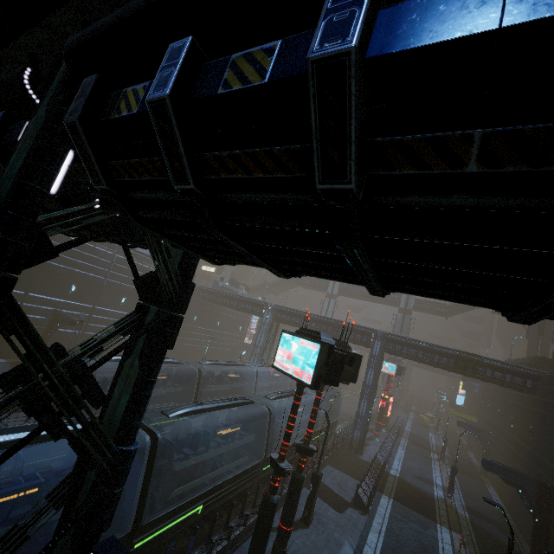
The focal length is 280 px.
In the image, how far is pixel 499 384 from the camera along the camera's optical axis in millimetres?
24000

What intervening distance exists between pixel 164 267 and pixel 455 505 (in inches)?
1186

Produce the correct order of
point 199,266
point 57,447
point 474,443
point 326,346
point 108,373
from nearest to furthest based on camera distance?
point 326,346, point 57,447, point 108,373, point 474,443, point 199,266

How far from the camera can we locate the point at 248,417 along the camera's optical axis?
16562 mm

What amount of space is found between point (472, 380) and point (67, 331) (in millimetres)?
55422

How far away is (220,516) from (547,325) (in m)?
44.8

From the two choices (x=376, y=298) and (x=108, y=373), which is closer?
(x=108, y=373)

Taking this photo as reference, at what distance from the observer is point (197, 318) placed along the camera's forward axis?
43.2m

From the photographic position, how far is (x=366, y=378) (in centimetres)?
2820

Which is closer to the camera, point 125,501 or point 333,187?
point 333,187

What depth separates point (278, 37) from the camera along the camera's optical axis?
198cm

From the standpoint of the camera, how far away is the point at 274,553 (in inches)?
424

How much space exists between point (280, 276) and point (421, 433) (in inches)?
2089

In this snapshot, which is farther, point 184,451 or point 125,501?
point 184,451

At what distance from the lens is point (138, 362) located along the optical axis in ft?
16.6

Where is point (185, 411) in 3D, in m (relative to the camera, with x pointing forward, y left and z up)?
(11.37, 3.75, -5.52)

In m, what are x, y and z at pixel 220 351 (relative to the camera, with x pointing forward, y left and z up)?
(48.88, 10.00, -13.06)

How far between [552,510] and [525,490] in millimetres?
1449

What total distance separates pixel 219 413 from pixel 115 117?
24.0 metres

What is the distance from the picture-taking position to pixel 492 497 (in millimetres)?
26344

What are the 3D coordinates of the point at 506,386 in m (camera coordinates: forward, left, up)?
(23.75, -19.71, -9.39)

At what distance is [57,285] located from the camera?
1052 inches

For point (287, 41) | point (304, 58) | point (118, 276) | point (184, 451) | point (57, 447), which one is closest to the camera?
point (304, 58)
